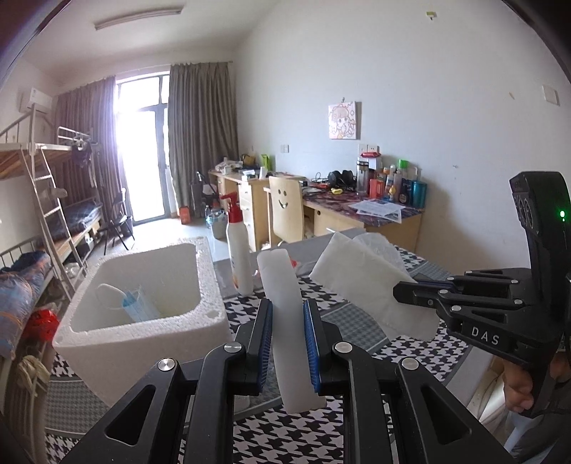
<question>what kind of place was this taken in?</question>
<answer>It looks like a dorm-style room with a bunk bed, desks and a tall curtained window or glass door.</answer>
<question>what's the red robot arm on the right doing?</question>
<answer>The arm on the right is black, not red, and it's reaching in over the table.</answer>
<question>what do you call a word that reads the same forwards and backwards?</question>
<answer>A palindrome</answer>
<question>which is deeper point 107,237 or the foam box located at 143,325</question>
<answer>point 107,237</answer>
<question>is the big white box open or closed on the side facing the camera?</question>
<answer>It's open on that side, and you can see into it.</answer>
<question>So how far away from us is point 325,182 in this picture? A rough figure will do.</question>
<answer>1.5 m</answer>
